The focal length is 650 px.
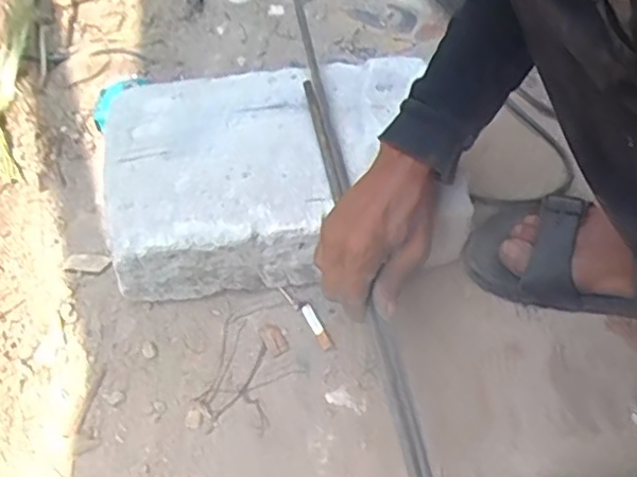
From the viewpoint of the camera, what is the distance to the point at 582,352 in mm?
584

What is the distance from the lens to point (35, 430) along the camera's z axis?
55.7 centimetres

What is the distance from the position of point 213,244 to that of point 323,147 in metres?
0.13

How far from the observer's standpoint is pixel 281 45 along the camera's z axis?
2.701 feet

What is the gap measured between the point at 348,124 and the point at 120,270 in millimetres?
245

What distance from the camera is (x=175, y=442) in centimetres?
55.7

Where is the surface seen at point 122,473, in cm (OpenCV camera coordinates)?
(-16.5, 19.8, 54.8)

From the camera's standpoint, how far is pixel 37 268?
25.71 inches

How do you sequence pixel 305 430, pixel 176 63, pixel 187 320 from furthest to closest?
pixel 176 63, pixel 187 320, pixel 305 430

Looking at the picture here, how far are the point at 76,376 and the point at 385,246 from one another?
0.32 metres

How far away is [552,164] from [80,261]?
0.51 metres

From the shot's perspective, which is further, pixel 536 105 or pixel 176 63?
pixel 176 63

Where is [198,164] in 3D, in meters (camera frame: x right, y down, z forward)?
(-0.109, -0.067, 0.590)

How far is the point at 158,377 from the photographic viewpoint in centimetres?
58.6

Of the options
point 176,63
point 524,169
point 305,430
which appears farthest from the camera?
point 176,63

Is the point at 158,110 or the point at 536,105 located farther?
the point at 536,105

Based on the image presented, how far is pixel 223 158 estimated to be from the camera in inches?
22.98

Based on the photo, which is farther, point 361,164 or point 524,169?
point 524,169

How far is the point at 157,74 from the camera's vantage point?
787mm

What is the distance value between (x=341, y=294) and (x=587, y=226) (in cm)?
25.6

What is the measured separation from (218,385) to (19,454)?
0.564 feet

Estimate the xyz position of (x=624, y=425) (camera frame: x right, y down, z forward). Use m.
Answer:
(0.260, 0.159, 0.552)

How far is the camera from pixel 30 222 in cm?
67.2
